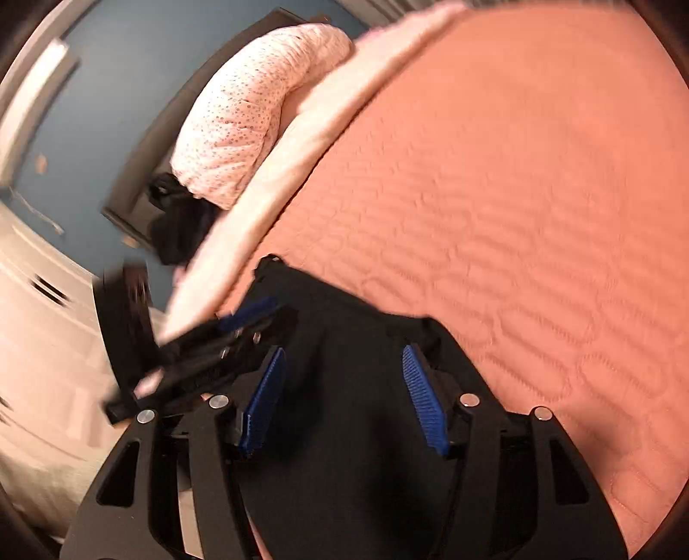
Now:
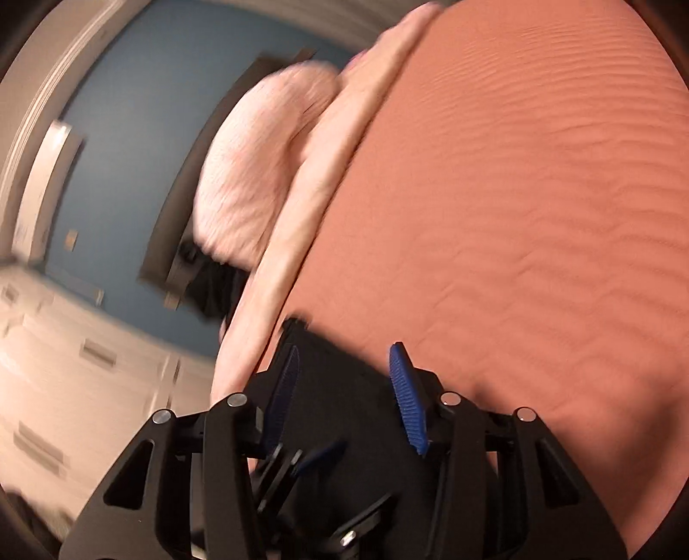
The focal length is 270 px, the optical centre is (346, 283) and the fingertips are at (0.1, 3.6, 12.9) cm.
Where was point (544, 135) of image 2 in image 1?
[566, 127]
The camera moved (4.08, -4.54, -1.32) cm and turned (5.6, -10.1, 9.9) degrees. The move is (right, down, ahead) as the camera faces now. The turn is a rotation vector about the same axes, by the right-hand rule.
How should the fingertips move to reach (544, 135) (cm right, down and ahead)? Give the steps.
Same point in image 1: (566, 127)
Lens distortion: too large to triangulate
Depth by eye ~ 14.9 cm
Right of the camera ~ 16.1 cm
Down from the camera ~ -12.1 cm
From the fingertips = (right, down, depth) - fingertips = (16.1, -12.1, 14.9) - (0.1, 3.6, 12.9) = (16.0, -15.7, 2.0) cm
Would the fingertips close on that exact spot? no
